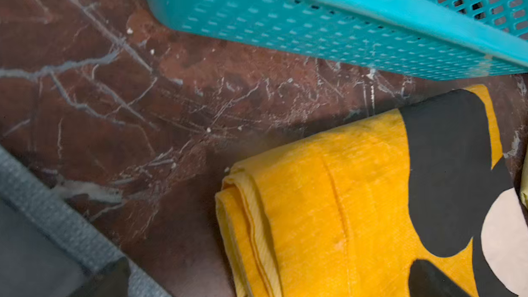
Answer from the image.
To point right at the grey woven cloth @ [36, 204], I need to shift 9.5 centimeters to the left and 0.3 centimeters up.
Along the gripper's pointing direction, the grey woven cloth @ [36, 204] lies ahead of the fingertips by 2.7 centimeters.
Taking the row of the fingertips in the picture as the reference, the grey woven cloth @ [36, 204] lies above it.
